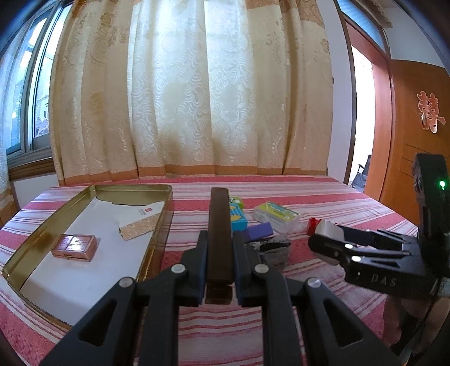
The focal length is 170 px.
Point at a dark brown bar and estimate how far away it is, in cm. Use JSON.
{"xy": [221, 266], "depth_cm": 9.3}
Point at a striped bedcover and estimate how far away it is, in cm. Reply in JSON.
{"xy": [216, 334], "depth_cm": 11.8}
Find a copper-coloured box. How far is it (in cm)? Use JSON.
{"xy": [78, 243], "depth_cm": 17.4}
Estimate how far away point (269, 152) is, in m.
0.584
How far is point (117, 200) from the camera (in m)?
0.323
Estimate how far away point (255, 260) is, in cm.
8.7
